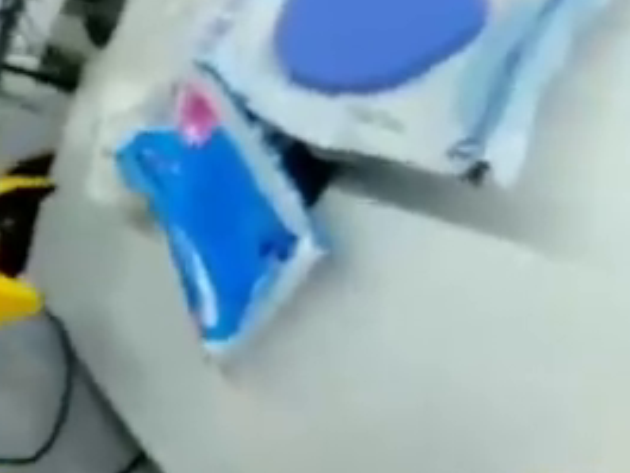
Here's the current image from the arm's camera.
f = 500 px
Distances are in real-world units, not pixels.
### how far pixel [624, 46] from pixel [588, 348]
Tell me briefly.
Best guess: 10.2 cm.

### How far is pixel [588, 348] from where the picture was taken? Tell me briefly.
Estimated at 13.6 cm.

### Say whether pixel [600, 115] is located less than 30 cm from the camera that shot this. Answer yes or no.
yes

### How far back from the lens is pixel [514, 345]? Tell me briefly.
I'd say 15.4 cm.

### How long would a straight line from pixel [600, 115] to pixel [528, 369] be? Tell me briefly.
roughly 8.7 cm

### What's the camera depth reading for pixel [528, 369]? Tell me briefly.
14.8 cm, roughly.

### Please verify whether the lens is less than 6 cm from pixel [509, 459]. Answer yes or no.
no

